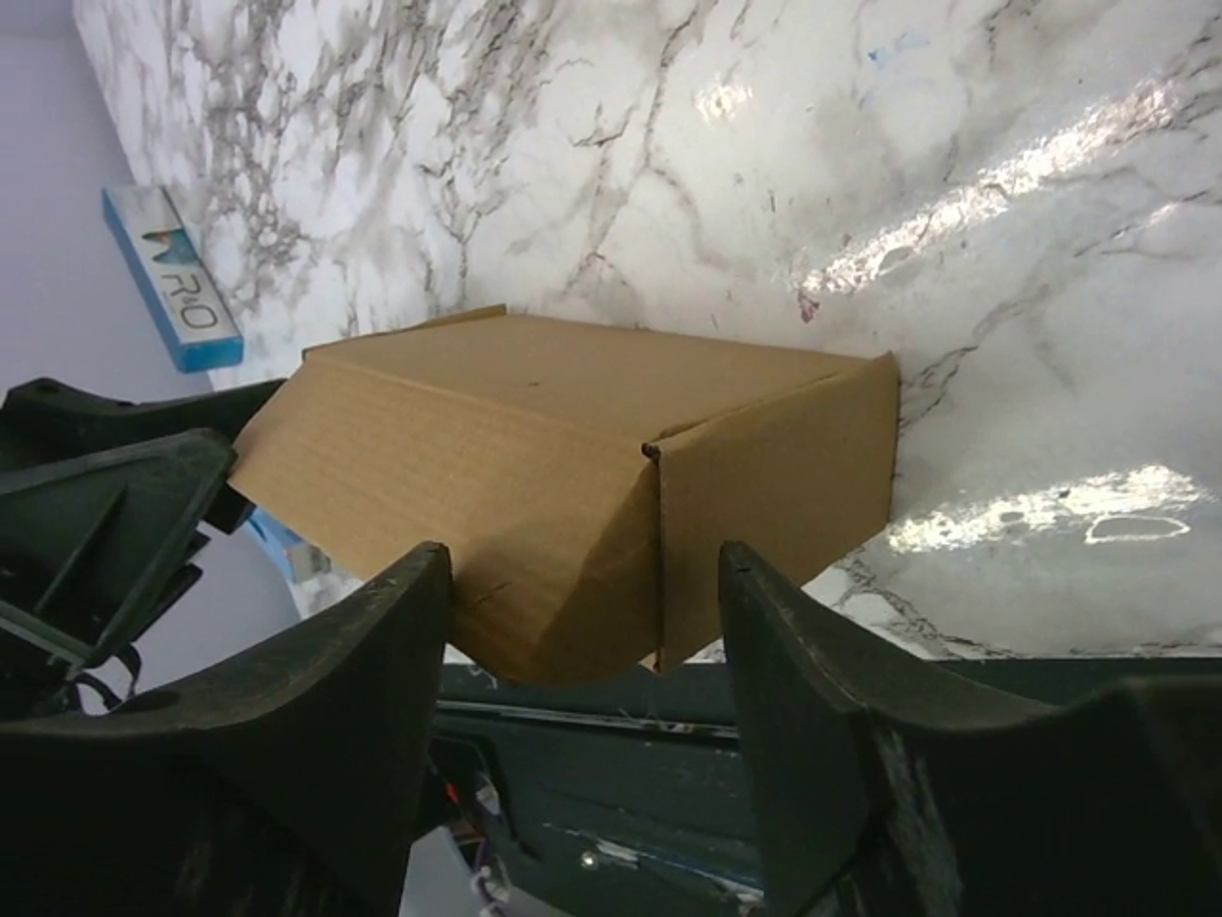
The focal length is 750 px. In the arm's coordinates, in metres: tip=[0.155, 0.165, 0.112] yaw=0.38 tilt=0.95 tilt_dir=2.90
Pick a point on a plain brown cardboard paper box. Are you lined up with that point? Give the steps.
Plain brown cardboard paper box: pixel (583, 463)
Where the gripper would land, going straight down: (585, 561)
Gap right in the picture ≈ -0.005 m
Gap up in the picture ≈ 0.018 m
Picture right, in the arm's axes = (cos(yaw), sin(yaw)) = (cos(0.38), sin(0.38)) = (0.929, 0.371)
Picture up, in the arm's axes = (-sin(yaw), cos(yaw)) = (-0.371, 0.929)
Move = gap right × picture right + gap up × picture up = -0.005 × (0.929, 0.371) + 0.018 × (-0.371, 0.929) = (-0.011, 0.015) m
New position = tip + move = (0.155, 0.165) + (-0.011, 0.015) = (0.144, 0.180) m
Length of the move = √((-0.011)² + 0.015²) = 0.019 m
Lined up (within 0.02 m)? 0.019 < 0.02, so yes
